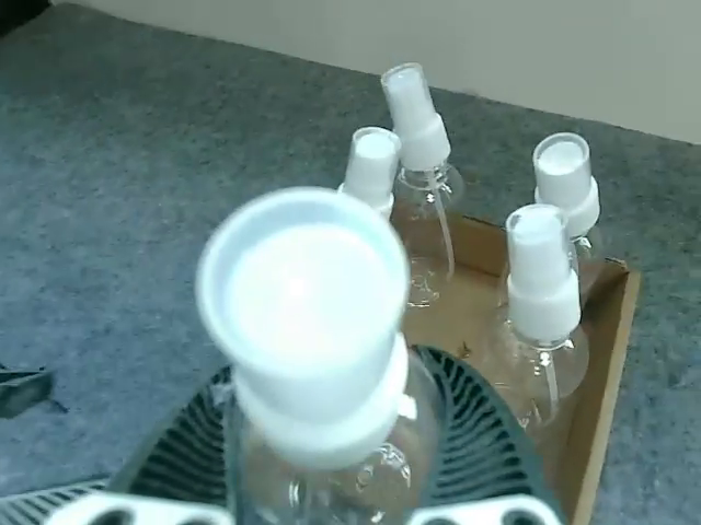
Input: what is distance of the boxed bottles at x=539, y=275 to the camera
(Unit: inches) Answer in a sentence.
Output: The estimated depth of the boxed bottles at x=539, y=275 from the camera is 5.9 inches.
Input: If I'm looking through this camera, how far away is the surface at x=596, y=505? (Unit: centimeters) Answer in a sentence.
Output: The distance between the lens and the surface at x=596, y=505 is 22.9 centimeters.
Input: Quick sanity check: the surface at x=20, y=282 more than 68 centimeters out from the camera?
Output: No.
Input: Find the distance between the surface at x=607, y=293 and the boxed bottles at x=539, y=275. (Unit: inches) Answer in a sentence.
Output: A straight line from the surface at x=607, y=293 to the boxed bottles at x=539, y=275 would be 5.7 inches long.
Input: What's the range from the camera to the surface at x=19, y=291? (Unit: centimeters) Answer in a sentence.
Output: The surface at x=19, y=291 is at a depth of 33.4 centimeters.
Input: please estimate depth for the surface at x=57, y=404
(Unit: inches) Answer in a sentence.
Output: In camera coordinates, the surface at x=57, y=404 has a depth of 11.1 inches.
